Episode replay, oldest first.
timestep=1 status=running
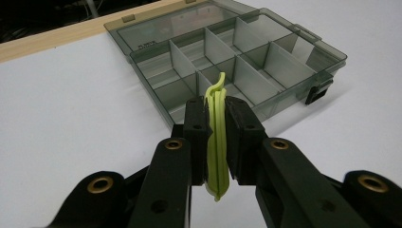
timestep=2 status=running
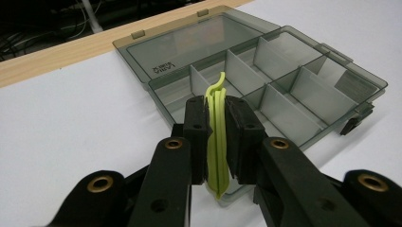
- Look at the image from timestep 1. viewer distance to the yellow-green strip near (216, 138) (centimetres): 9.5
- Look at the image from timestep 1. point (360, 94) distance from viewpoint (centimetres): 23.7
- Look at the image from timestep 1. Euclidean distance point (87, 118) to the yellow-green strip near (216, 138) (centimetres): 17.8
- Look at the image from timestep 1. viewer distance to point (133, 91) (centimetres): 24.2
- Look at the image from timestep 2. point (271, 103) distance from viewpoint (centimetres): 20.3
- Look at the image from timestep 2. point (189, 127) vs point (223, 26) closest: point (189, 127)
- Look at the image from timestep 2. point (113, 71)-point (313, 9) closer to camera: point (113, 71)
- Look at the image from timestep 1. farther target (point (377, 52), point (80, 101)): point (377, 52)
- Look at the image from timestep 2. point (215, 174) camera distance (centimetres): 9.1
